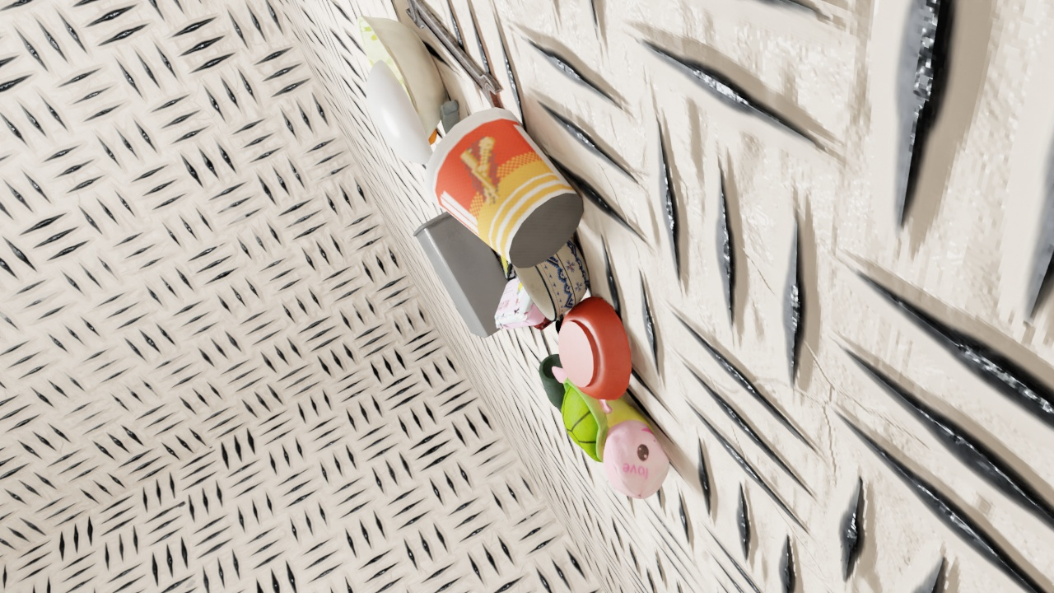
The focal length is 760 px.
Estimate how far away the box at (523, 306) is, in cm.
104.3
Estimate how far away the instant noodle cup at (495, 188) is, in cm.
76.1
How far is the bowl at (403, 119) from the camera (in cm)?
101.7
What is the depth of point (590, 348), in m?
0.84
